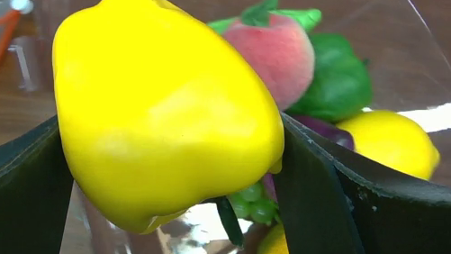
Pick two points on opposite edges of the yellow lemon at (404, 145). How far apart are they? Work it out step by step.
True size ≈ 7.0 cm
Edge pixels: (348, 119), (438, 161)
Apparent size = √((438 - 348)² + (161 - 119)²) = 99 px
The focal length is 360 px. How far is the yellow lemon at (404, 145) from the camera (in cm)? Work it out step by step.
Depth = focal length × true size / apparent size = 360 × 7.0 / 99 = 25.5 cm
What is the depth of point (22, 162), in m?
0.090
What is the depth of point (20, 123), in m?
0.322
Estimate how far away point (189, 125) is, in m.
0.103
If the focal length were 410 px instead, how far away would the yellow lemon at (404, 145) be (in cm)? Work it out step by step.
Depth = focal length × true size / apparent size = 410 × 7.0 / 99 = 29.0 cm
